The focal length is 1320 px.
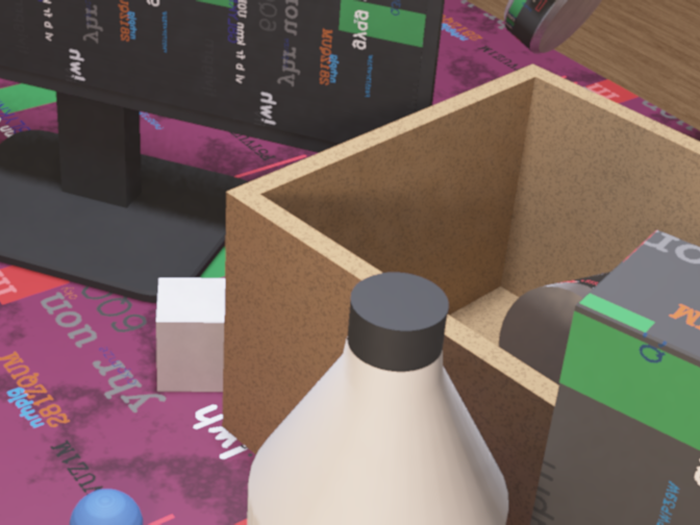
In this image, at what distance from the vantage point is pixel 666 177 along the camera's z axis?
810mm

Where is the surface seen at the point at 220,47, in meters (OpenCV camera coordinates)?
(-0.086, -0.143, 0.876)

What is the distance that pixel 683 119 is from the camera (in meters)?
2.712

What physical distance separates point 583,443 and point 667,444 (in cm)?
3.1

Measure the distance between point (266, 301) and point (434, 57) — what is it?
0.678 feet

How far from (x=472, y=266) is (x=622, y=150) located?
0.457ft

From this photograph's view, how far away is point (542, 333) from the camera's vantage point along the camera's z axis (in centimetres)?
64.9

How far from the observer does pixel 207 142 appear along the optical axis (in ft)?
3.608

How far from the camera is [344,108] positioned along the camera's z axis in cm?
86.9

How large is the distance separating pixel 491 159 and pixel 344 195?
13.7cm

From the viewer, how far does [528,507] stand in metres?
0.626

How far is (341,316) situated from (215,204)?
344 millimetres

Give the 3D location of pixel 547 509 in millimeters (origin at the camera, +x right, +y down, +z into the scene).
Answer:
(70, 88, 471)

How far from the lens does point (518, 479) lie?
24.56 inches

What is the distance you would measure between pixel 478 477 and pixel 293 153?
0.691 meters

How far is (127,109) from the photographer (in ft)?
3.113

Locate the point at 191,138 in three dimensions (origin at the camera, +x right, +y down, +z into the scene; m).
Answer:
(-0.133, -0.104, 1.104)

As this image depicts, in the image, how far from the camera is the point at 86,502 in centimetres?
70.0
